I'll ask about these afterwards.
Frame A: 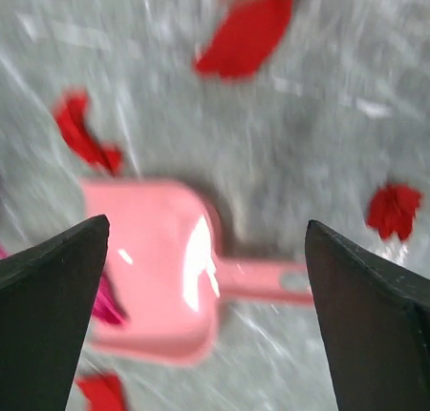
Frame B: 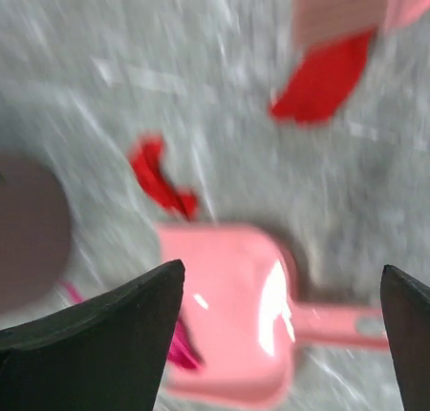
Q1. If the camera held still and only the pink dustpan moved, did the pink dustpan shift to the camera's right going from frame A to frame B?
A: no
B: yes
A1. B: yes

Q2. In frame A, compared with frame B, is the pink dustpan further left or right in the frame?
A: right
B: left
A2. B: left

